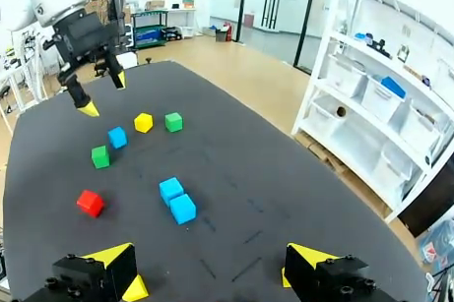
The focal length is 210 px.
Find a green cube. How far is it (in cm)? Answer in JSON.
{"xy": [173, 119], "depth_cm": 44.3}
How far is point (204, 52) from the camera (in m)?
2.916
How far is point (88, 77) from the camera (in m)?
2.334
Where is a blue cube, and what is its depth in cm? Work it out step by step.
Location: (182, 206)
Opposite edges: (177, 196), (189, 220)
Apparent size = sqrt((189 - 177)**2 + (220 - 196)**2) = 27 px
True size ~ 4.0 cm
Depth = focal length * true size / apparent size = 210 * 4.0 / 27 = 31.1 cm
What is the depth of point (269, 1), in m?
2.528
